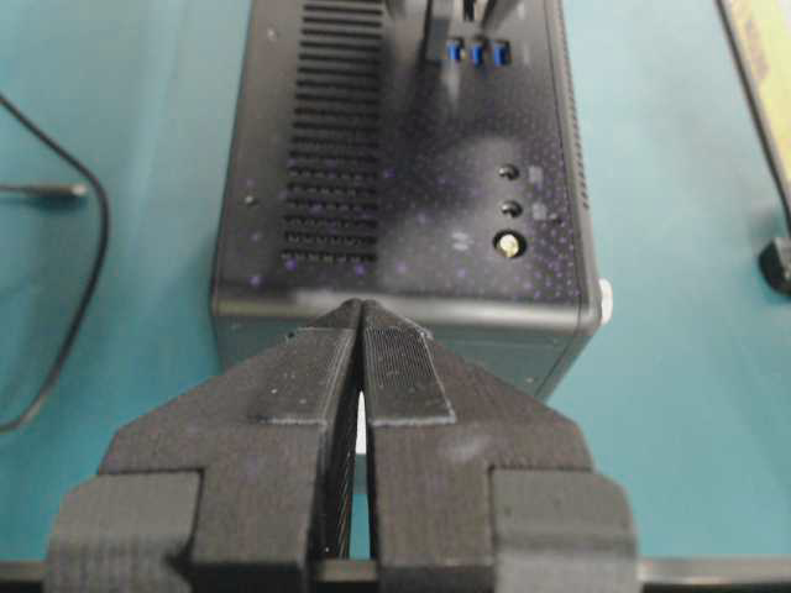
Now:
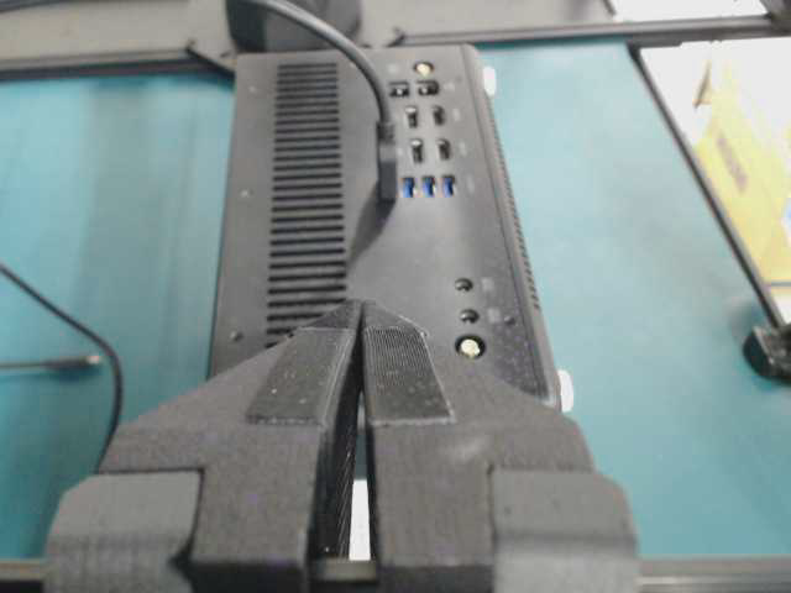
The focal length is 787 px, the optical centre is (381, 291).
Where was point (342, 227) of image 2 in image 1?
[378, 88]
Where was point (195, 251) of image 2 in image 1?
[194, 82]
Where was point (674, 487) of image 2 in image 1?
[668, 391]
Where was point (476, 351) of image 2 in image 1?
[515, 250]
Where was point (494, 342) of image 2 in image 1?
[537, 242]
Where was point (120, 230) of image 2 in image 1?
[113, 48]
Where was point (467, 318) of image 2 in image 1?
[509, 210]
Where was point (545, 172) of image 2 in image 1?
[580, 39]
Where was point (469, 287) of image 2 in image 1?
[514, 175]
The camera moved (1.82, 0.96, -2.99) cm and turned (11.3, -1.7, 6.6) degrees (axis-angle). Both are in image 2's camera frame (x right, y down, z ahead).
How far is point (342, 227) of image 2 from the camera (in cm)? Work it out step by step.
In image 1: (378, 88)
Lens distortion: small
With the camera's turn undone = (378, 88) rotated by (-11.3, 1.7, -6.6) degrees = (387, 247)
Disparity in x = 387 − 342 = 45 px
Pixels from centre = 387 − 381 = 6 px
Depth = (focal length × move right − pixels from centre × move ahead) / disparity = (787 × 1.82 − 6 × (-2.99)) / 45 = (1432.34 − (-17.94)) / 45 = 1450.28 / 45 = 32.2 cm
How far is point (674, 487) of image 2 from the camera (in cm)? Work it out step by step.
In image 1: (668, 391)
Lens distortion: small
With the camera's turn undone = (668, 391) rotated by (-11.3, 1.7, -6.6) degrees = (727, 519)
Disparity in x = 727 − 674 = 53 px
Pixels from centre = 727 − 381 = 346 px
Depth = (focal length × move right − pixels from centre × move ahead) / disparity = (787 × 1.82 − 346 × (-2.99)) / 53 = (1432.34 − (-1034.54)) / 53 = 2466.88 / 53 = 46.5 cm
